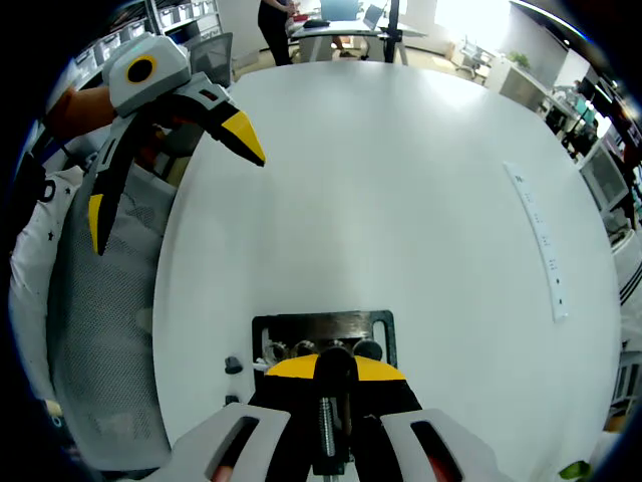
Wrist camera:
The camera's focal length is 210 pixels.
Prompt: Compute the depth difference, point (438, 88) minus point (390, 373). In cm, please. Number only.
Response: 29.1

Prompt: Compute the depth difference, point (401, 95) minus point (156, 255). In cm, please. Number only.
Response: 10.2

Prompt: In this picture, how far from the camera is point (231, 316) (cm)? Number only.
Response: 20.2

